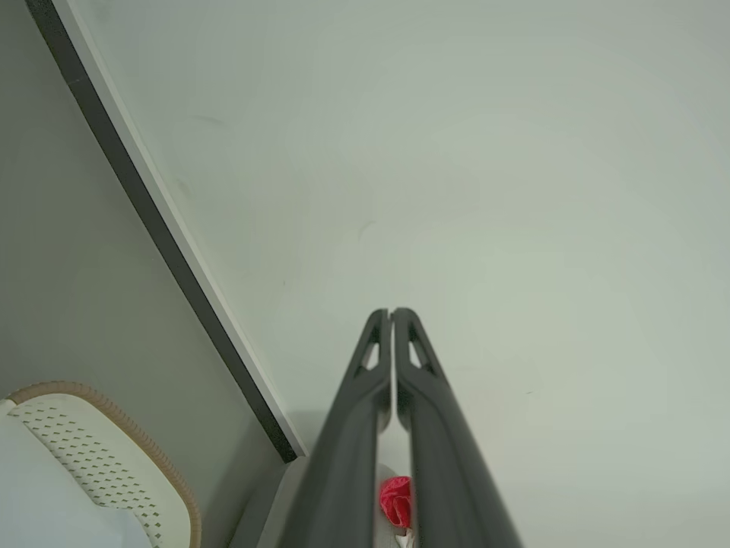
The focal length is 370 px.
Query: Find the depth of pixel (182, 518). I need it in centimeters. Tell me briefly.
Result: In camera coordinates, pixel (182, 518) has a depth of 43.6 cm.
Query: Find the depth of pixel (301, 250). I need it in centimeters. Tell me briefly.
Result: In camera coordinates, pixel (301, 250) has a depth of 63.8 cm.
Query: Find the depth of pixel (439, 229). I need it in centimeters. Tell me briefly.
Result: In camera coordinates, pixel (439, 229) has a depth of 58.5 cm.
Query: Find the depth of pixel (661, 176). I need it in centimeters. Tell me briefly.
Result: In camera coordinates, pixel (661, 176) has a depth of 49.8 cm.
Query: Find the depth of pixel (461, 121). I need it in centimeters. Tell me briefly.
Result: In camera coordinates, pixel (461, 121) has a depth of 50.8 cm.
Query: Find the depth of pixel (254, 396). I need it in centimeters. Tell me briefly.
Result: In camera coordinates, pixel (254, 396) has a depth of 81.6 cm.
